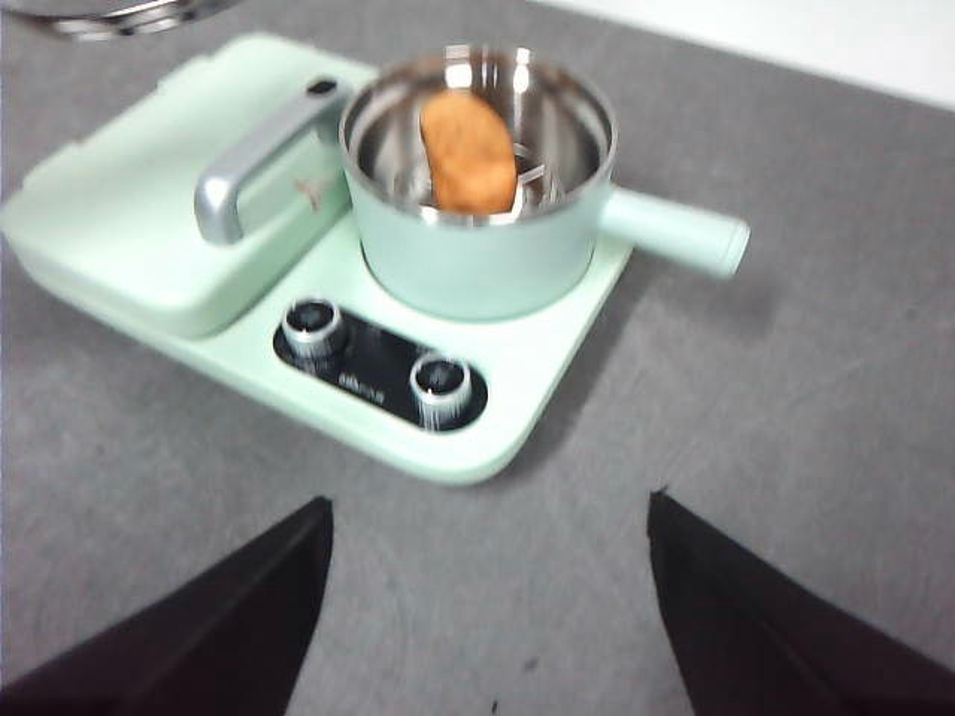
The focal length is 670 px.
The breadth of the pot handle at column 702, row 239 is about 3 centimeters.
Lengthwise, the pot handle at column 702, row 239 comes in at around 8 centimeters.
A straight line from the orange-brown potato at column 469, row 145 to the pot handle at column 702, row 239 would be 14 centimeters long.
